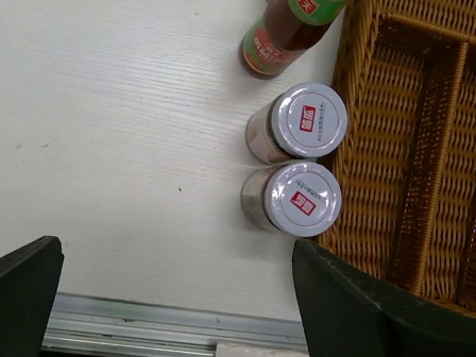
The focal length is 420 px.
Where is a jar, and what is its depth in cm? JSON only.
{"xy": [302, 125], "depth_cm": 33.3}
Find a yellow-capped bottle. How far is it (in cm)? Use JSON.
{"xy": [300, 12], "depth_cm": 29.2}
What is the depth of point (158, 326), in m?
0.418
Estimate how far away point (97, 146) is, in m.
0.405
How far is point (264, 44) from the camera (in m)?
0.356
